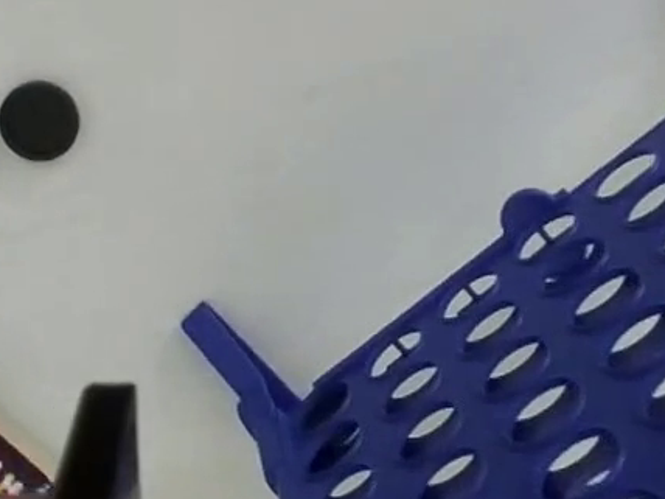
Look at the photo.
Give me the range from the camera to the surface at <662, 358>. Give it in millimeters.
316 mm
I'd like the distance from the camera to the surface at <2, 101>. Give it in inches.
17.5 in
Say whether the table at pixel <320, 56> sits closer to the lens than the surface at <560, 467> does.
no
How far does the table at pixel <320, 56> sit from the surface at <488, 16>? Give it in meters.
0.068 m
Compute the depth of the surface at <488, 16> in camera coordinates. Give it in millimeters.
460 mm
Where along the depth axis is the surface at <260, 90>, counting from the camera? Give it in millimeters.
458 mm
